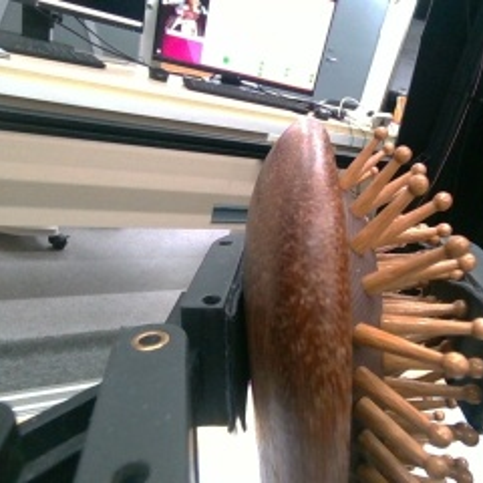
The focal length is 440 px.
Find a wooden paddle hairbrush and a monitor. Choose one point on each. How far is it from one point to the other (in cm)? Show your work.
Wooden paddle hairbrush: pixel (341, 266), depth: about 7.2 cm
Monitor: pixel (252, 41), depth: about 154.0 cm
Difference across the image: about 73.2 cm
Depth difference = 154.0 - 7.2 = 146.8 cm
Distance = sqrt(difference across the image^2 + depth difference^2) = sqrt(73.2^2 + 146.8^2) = 164.0 cm
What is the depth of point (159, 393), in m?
0.060
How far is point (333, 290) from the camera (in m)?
0.070
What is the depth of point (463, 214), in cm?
142.6
